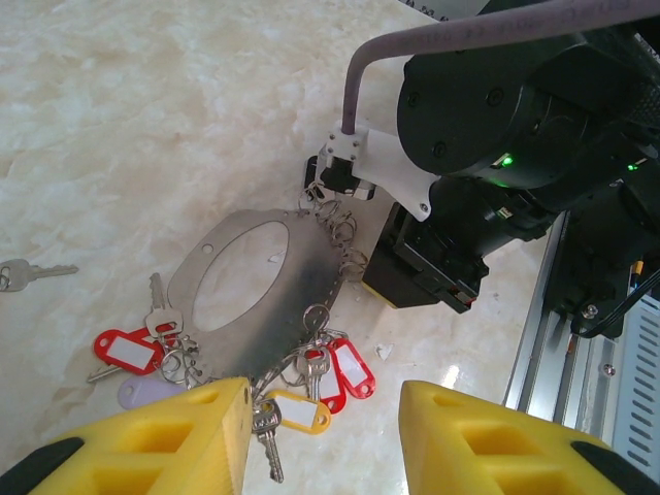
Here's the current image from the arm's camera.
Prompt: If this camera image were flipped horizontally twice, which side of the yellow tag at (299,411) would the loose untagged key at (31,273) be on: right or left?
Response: left

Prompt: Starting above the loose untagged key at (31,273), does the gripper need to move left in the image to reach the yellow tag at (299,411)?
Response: no

